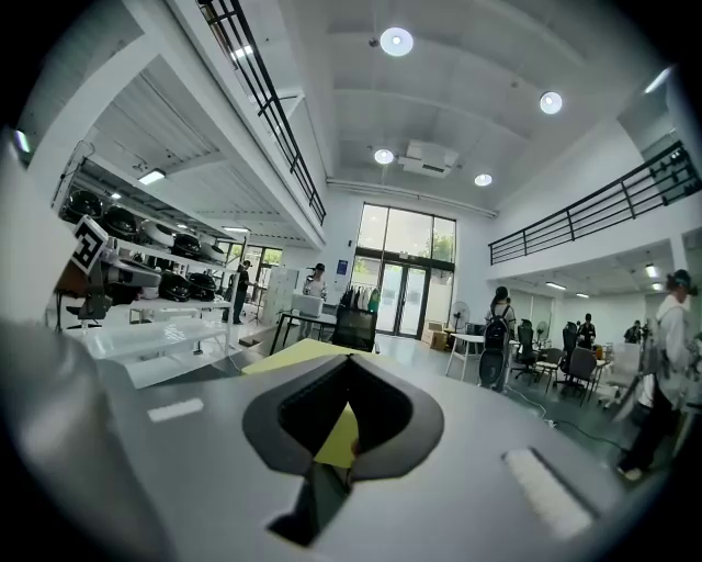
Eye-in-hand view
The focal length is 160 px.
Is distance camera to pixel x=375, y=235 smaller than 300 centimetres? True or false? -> false
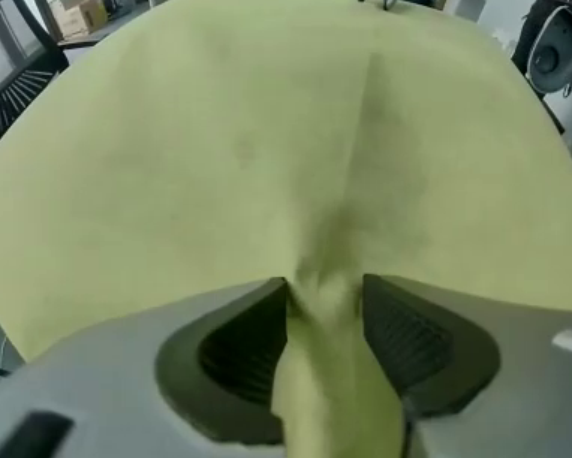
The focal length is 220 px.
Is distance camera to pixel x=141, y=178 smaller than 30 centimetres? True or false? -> true
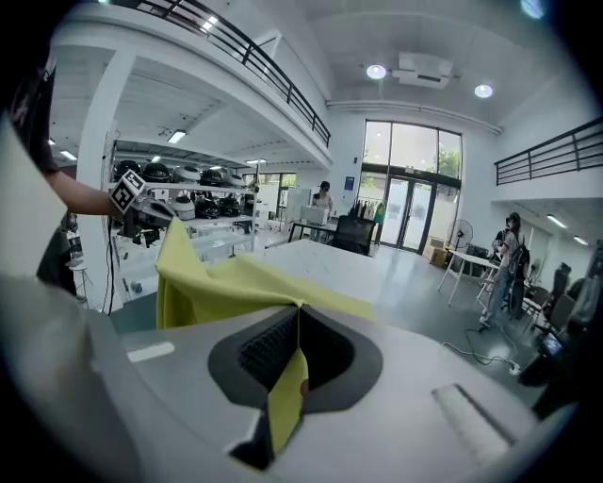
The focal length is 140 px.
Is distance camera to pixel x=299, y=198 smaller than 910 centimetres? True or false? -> true
